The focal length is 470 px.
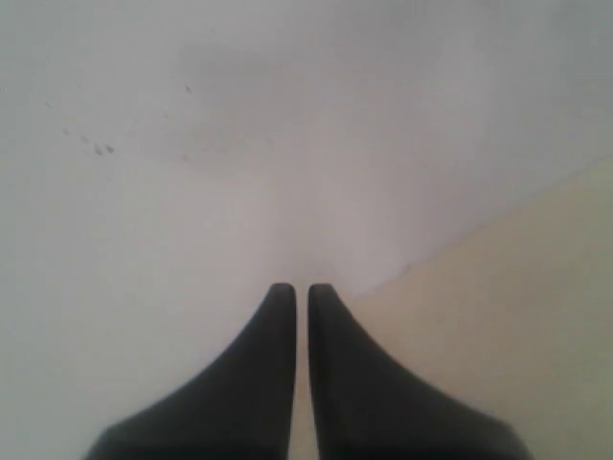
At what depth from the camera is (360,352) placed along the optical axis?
0.080 metres

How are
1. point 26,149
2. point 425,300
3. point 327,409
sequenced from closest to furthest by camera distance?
point 327,409
point 26,149
point 425,300

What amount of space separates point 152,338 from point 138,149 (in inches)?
8.15

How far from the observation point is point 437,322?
0.573m

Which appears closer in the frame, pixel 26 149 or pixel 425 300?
pixel 26 149

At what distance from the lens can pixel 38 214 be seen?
42.7 centimetres

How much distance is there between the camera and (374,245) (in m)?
0.605

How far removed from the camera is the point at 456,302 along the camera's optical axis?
59.6 cm

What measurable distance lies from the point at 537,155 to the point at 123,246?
1.853ft

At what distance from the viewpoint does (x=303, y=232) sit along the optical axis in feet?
1.810

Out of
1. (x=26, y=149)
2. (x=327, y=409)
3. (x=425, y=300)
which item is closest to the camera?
(x=327, y=409)

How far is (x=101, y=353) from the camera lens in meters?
0.491

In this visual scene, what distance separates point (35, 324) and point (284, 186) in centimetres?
27.8

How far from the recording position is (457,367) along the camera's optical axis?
0.508m

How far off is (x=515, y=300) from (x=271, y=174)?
12.99 inches

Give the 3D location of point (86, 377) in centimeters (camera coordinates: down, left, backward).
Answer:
(17.5, 22.7, -49.5)

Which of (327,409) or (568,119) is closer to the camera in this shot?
(327,409)

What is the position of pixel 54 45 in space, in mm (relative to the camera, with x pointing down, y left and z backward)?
(-135, 207, -393)

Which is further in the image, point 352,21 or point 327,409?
point 352,21

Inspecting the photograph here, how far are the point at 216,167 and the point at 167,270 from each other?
120 millimetres

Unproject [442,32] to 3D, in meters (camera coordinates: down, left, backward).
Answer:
(-0.198, -0.154, -0.533)

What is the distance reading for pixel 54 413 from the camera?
1.623 ft

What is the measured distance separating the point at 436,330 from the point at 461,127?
25.2cm
